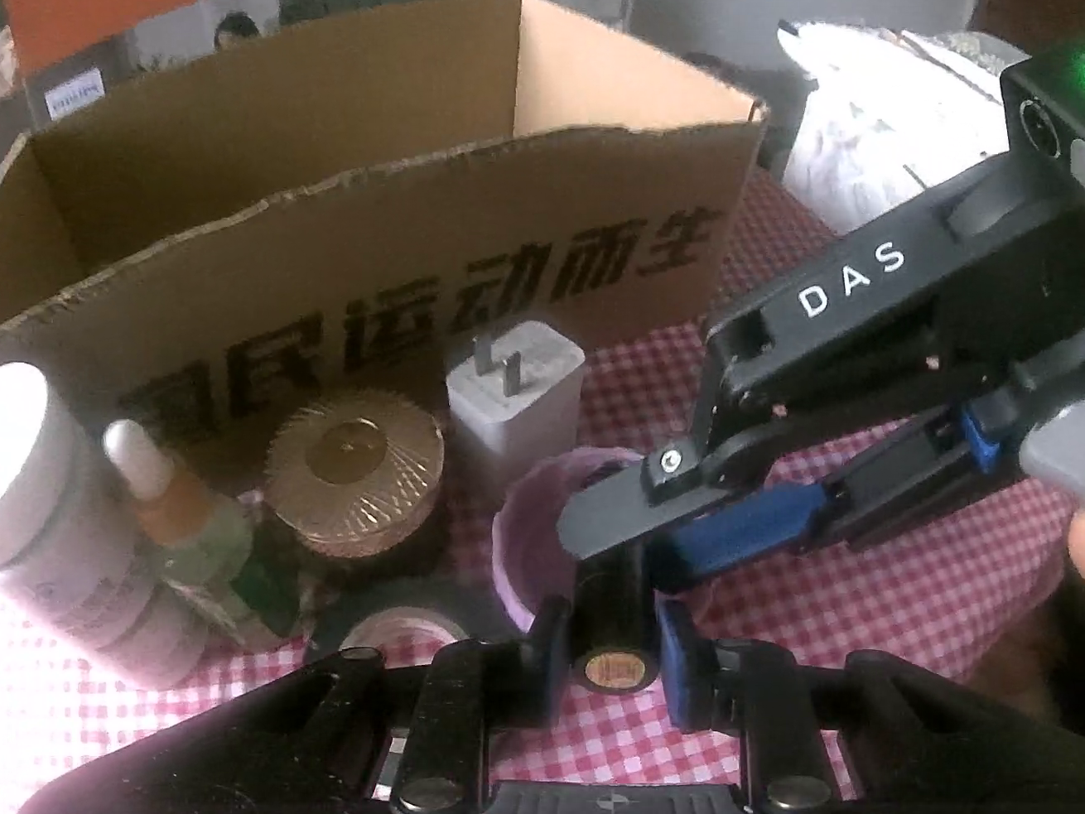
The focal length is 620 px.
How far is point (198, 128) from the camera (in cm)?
23.8
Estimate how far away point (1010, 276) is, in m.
0.087
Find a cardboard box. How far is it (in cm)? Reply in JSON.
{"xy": [266, 223], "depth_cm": 13.0}
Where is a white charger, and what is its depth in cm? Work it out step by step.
Pixel: (514, 398)
Endpoints: (458, 441), (582, 350)
Apparent span = √((582 − 458)² + (441 − 350)²) = 154 px
Physical span ≈ 4.9 cm
Depth = focal length × physical span / apparent span = 620 × 4.9 / 154 = 19.7 cm
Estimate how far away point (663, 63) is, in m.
0.226
